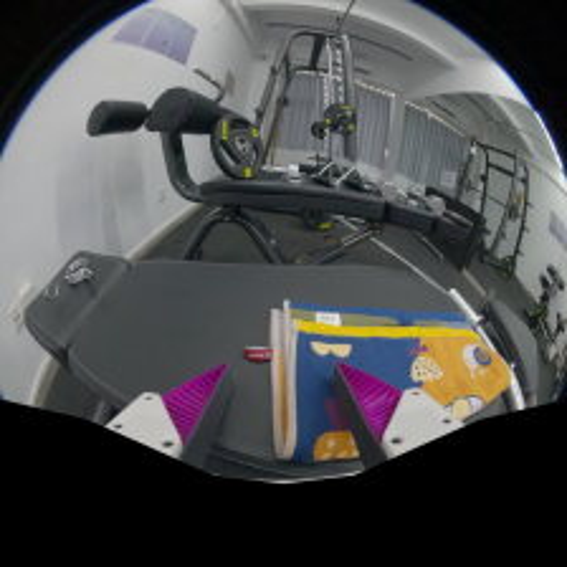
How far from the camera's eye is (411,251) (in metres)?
2.05

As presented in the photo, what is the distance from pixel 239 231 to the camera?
1801 millimetres

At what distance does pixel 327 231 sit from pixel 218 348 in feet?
6.08

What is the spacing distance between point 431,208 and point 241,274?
0.83 metres

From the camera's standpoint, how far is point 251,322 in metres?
0.27

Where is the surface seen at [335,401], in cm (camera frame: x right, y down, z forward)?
(4.7, 10.8, 17.8)

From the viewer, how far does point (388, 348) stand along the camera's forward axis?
243 mm

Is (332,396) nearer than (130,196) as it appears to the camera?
Yes

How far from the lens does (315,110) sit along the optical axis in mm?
3346

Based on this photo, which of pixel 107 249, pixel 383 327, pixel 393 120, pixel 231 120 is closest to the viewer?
pixel 383 327

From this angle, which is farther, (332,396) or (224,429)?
(332,396)

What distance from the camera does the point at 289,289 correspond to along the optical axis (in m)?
0.33

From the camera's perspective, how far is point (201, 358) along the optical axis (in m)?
0.21

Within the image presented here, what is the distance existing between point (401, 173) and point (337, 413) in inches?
207.82

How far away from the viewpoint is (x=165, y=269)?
13.17 inches

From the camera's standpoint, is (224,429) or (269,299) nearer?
(224,429)

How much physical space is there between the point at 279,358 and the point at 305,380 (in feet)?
0.13

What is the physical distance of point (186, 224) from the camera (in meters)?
1.80

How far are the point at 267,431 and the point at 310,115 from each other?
187.88 inches

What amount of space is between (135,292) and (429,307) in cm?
47.9

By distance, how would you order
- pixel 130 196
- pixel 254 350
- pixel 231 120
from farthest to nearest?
pixel 130 196 → pixel 231 120 → pixel 254 350

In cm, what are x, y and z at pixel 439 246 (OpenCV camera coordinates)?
(200.2, -46.1, 231.1)

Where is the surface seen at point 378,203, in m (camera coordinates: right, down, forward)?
(0.334, -0.278, 0.697)
